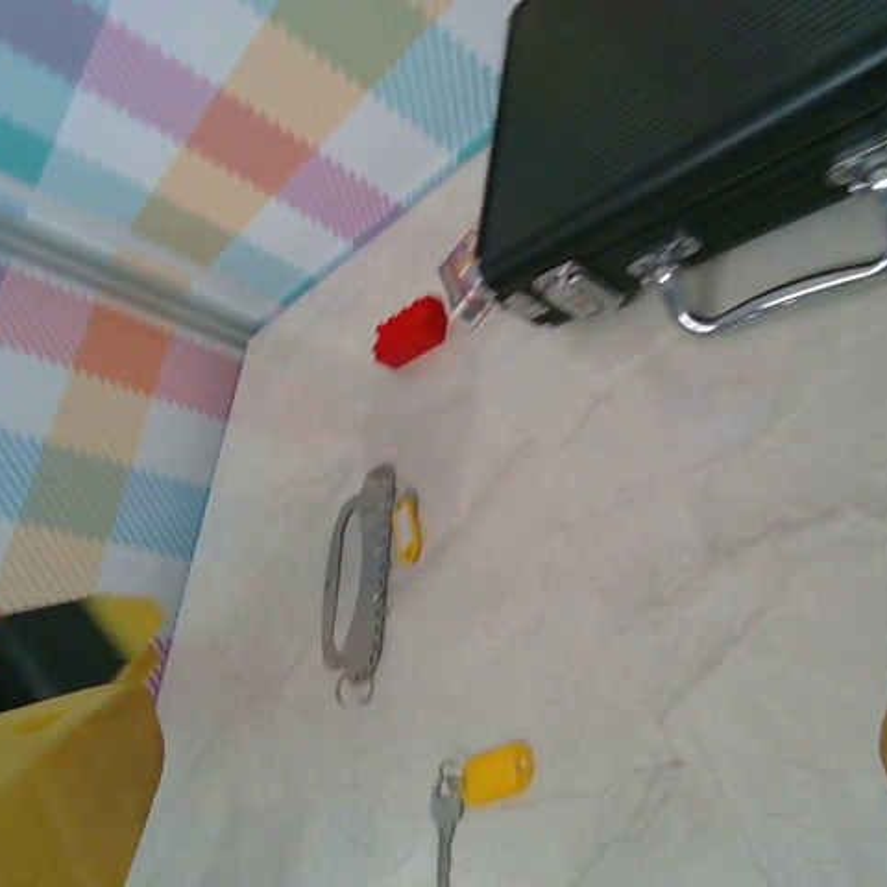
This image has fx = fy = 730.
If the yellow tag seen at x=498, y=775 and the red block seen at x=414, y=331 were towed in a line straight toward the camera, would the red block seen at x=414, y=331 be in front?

no

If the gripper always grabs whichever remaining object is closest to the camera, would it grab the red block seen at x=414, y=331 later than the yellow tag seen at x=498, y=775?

yes

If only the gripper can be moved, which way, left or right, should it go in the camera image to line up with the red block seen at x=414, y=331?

left

